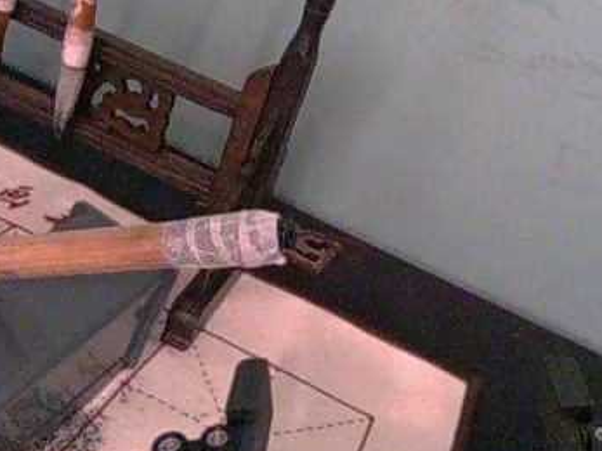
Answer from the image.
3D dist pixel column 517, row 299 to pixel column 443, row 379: 4.1 inches
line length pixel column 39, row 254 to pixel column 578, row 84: 11.6 inches
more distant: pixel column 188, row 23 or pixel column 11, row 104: pixel column 188, row 23
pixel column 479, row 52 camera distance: 14.9 inches
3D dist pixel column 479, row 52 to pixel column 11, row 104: 9.9 inches
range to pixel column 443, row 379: 14.2 inches
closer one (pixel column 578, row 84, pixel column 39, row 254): pixel column 39, row 254
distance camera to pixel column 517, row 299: 17.1 inches
